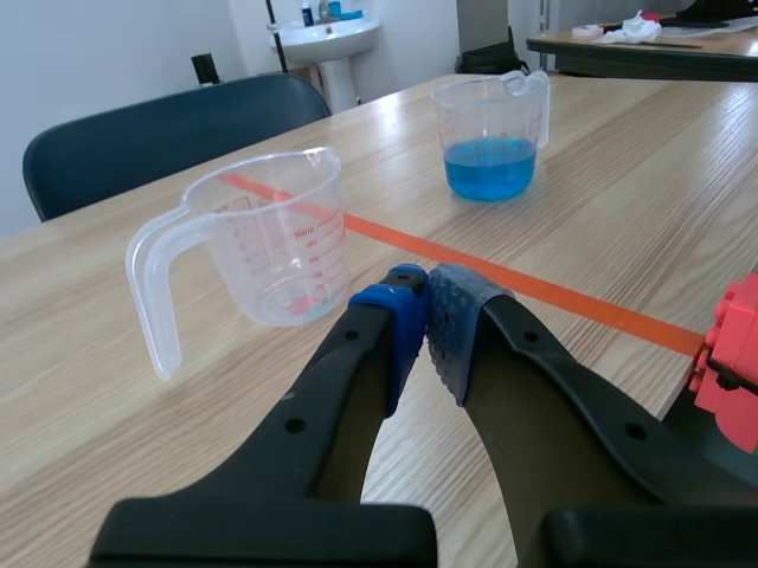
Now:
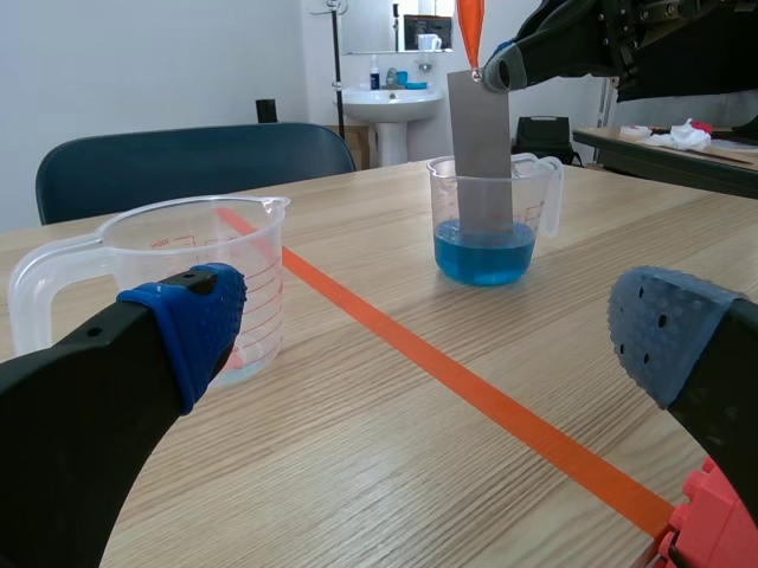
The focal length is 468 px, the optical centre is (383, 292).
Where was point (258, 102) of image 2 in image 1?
[194, 59]
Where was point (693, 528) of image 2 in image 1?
[725, 339]
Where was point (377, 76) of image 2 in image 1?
[309, 11]
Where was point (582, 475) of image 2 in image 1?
[628, 327]
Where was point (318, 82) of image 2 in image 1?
[247, 27]
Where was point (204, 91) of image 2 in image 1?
[131, 56]
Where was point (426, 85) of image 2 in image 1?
[362, 13]
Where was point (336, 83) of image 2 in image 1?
[272, 25]
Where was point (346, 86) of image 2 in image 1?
[280, 27]
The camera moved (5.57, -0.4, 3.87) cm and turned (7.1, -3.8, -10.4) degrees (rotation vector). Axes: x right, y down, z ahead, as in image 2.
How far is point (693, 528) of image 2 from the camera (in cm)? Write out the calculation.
Same point in image 1: (725, 339)
Lens distortion: small
With the camera's turn undone = (725, 339) rotated by (-7.1, 3.8, 10.4) degrees = (765, 472)
Disparity in x = 765 - 693 = 72 px
Pixels from centre = 765 - 383 = 382 px
Depth = (focal length · move right - pixels from centre · move ahead) / disparity = (468 · 5.57 - 382 · 3.87) / 72 = (2606.76 - 1478.34) / 72 = 1128.42 / 72 = 15.7 cm
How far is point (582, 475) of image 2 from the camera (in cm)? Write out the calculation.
Same point in image 1: (628, 327)
Lens distortion: small
With the camera's turn undone = (628, 327) rotated by (-7.1, 3.8, 10.4) degrees = (659, 438)
Disparity in x = 659 - 582 = 77 px
Pixels from centre = 659 - 383 = 276 px
Depth = (focal length · move right - pixels from centre · move ahead) / disparity = (468 · 5.57 - 276 · 3.87) / 77 = (2606.76 - 1068.12) / 77 = 1538.64 / 77 = 20.0 cm
